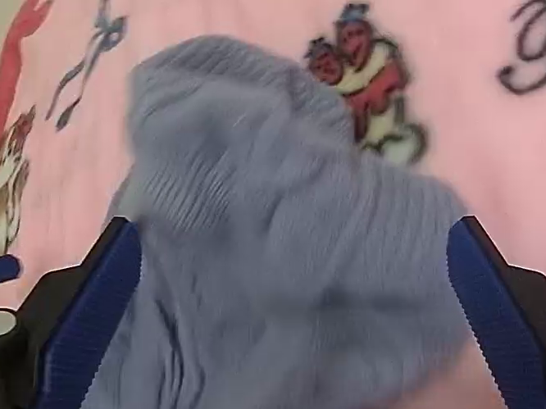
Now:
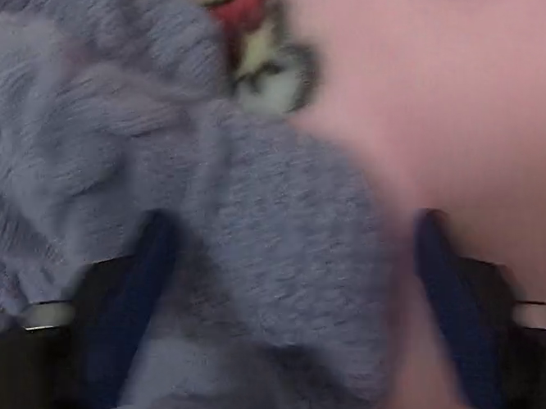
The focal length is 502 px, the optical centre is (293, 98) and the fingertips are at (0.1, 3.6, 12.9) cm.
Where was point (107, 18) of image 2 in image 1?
[283, 92]
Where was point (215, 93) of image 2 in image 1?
[354, 150]
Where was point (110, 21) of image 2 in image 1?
[285, 95]
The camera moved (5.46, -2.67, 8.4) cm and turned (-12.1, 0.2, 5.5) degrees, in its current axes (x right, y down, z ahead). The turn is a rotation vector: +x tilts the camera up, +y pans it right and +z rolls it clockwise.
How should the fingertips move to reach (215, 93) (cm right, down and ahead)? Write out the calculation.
Match in image 1: (354, 150)
Lens distortion: small
Corrected for the turn = (354, 150) rotated by (12.1, -0.2, -5.5) degrees = (352, 38)
Shift in x = 352 - 215 = 137 px
Pixels from centre = 352 - 293 = 59 px
Depth = (focal length · move right - pixels from centre · move ahead) / shift = (502 · 5.46 - 59 · 8.4) / 137 = (2740.92 - 495.6) / 137 = 2245.32 / 137 = 16.4 cm
Right of the camera = (x - centre x) · depth / focal length = (215 - 293) · 16.4 / 502 = -2.5 cm
Down from the camera = (y - centre y) · depth / focal length = (93 - 98) · 16.4 / 502 = -0.2 cm
From the fingertips = (right, down, depth) - fingertips = (-2.5, -0.2, 16.4) - (0.1, 3.6, 12.9) = (-2.6, -3.8, 3.5) cm
Between the fingers? no
